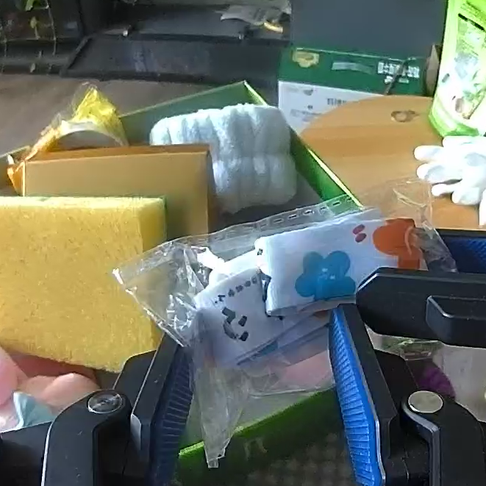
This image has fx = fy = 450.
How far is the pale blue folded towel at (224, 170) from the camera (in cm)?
24.2
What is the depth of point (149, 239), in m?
0.157
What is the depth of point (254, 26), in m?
1.325
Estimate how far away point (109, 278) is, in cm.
15.8
